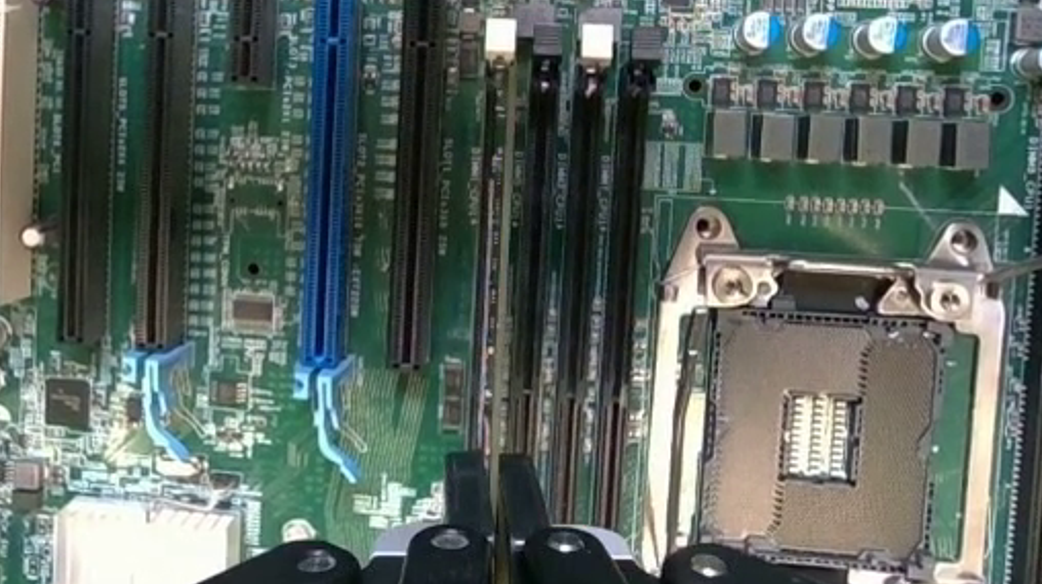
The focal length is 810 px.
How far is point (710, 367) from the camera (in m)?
0.187
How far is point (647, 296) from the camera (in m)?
0.189
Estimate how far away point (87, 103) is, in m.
0.194
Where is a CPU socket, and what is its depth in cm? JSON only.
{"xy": [827, 410], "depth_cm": 18.5}
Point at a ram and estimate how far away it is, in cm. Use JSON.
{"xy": [495, 287], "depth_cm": 19.1}
